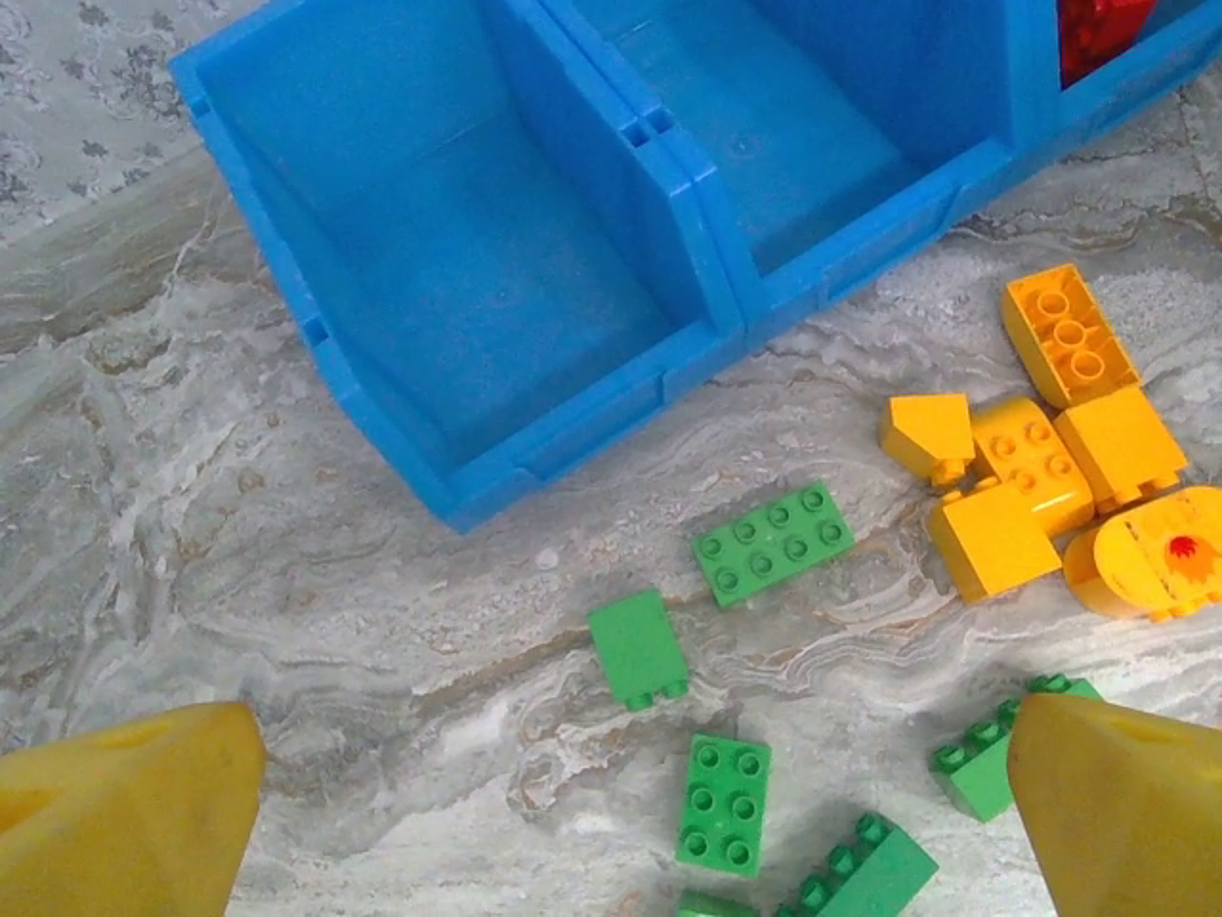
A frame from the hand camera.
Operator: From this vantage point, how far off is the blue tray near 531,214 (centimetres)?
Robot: It's roughly 41.0 cm from the lens.
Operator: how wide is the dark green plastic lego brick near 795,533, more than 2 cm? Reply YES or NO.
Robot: YES
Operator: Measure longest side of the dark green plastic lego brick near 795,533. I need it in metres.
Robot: 0.064 m.
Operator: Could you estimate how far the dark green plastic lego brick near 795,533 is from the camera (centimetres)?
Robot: Estimated at 32.0 cm.
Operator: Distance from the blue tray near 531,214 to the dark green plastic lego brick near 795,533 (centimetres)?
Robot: Best guess: 22.5 cm.
